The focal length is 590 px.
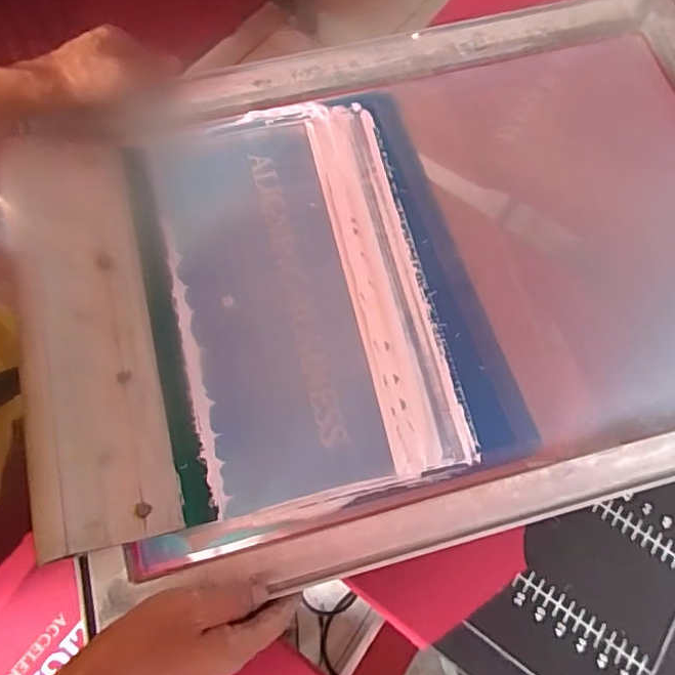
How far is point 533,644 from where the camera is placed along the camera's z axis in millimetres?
494

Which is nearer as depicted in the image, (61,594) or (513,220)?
(61,594)

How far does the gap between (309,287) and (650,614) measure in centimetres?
40.6

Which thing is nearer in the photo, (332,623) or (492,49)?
(492,49)

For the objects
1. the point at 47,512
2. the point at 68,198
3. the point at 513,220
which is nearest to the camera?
the point at 47,512

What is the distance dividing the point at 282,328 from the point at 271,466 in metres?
0.119

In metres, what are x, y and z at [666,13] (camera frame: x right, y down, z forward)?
(0.333, -0.328, 0.601)

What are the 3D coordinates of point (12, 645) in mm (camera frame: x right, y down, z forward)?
(-253, 240, 461)

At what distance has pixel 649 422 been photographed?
0.487 m

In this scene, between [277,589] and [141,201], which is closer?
[277,589]

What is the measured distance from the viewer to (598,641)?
1.636 feet

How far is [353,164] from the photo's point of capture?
1.855ft

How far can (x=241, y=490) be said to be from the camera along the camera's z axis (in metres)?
0.466

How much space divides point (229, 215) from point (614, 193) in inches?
16.94

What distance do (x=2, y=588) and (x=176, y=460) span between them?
181mm

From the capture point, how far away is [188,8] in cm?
134.4

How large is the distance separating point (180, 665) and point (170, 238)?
1.089 feet

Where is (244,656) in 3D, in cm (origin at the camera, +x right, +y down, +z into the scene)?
(-6.0, 20.5, 38.1)

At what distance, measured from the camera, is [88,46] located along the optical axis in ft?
1.675

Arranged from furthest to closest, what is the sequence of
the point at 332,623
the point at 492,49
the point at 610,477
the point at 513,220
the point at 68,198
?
1. the point at 332,623
2. the point at 513,220
3. the point at 492,49
4. the point at 68,198
5. the point at 610,477

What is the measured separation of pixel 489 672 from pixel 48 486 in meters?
0.373

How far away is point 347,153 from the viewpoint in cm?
57.0

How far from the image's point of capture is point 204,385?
0.489 meters
